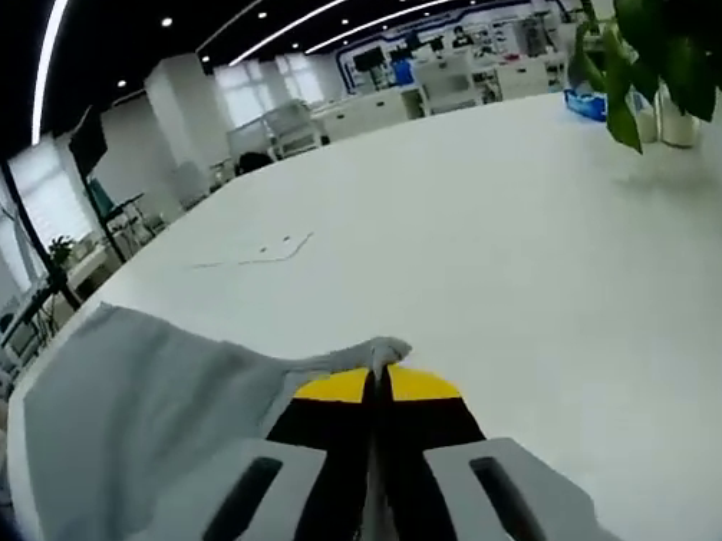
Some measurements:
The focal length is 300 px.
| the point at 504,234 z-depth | 232 mm |
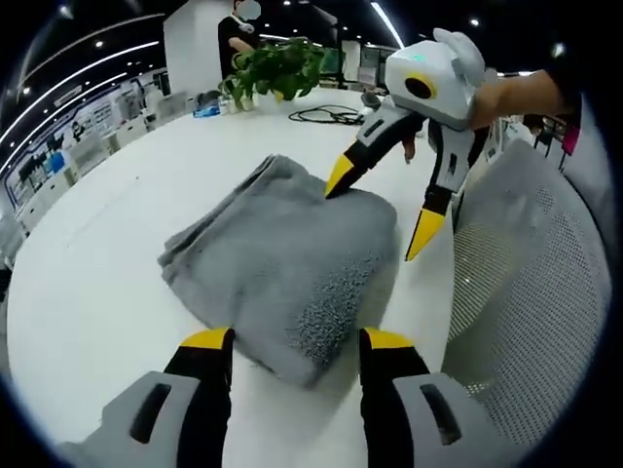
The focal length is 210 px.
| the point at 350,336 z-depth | 145 mm |
